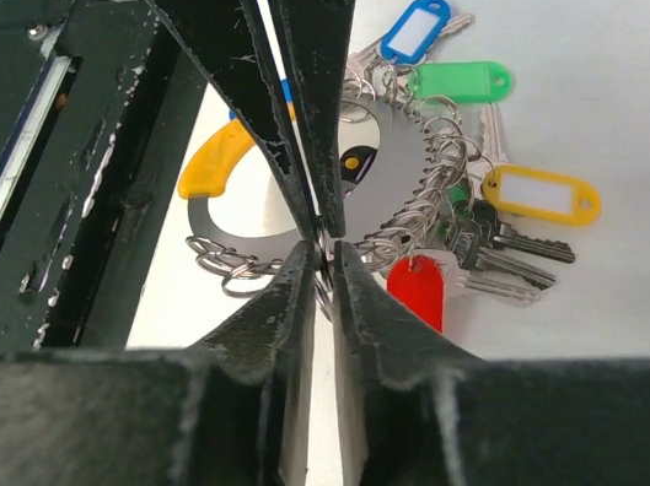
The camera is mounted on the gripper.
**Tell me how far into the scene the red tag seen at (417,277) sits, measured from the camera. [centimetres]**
20.1 cm.

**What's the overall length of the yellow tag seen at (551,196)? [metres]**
0.048 m.

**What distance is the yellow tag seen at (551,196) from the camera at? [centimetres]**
22.6 cm.

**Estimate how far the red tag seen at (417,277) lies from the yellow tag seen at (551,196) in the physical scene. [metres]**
0.074 m.

